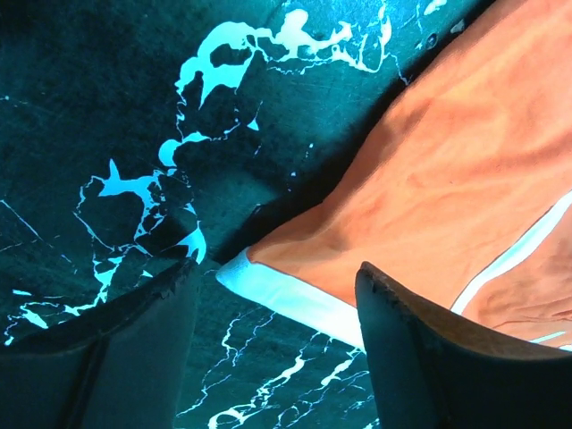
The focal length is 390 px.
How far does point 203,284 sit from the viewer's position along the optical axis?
16.5 centimetres

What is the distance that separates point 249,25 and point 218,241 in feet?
0.26

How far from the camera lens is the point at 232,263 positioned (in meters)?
0.15

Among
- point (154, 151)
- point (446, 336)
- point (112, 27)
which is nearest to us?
point (446, 336)

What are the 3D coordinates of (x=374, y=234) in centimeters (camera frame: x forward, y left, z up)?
(15.6, -3.5, -0.8)

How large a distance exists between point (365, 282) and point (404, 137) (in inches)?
1.93

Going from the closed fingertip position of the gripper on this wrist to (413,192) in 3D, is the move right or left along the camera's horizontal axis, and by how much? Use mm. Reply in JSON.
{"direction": "right", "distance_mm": 53}

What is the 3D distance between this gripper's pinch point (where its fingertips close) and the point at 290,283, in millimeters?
16

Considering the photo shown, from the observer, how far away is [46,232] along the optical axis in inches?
5.14

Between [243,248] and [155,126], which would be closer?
[155,126]

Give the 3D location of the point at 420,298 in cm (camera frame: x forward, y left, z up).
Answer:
(10.0, -3.5, -2.2)

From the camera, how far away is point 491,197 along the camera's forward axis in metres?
0.16

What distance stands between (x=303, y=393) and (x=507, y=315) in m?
0.13

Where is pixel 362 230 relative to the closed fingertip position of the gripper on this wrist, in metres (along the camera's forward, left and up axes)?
(0.004, -0.034, 0.013)

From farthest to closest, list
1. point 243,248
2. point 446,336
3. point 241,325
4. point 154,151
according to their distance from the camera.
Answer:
point 241,325 → point 243,248 → point 154,151 → point 446,336

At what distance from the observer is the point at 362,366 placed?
249 mm

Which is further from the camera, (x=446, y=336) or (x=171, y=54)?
(x=171, y=54)

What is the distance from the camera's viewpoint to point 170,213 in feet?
0.45

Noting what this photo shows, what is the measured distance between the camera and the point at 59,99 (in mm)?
106

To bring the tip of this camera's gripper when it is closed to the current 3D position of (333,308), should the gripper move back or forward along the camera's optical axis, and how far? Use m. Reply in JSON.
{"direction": "forward", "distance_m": 0.026}

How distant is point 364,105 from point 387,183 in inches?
1.12

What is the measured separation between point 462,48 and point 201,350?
0.17 metres

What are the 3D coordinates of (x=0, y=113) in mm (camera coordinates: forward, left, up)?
(104, 78, 28)

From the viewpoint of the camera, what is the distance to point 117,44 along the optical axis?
0.331ft

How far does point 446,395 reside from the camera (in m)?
0.07

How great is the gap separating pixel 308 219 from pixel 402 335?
6.6 cm
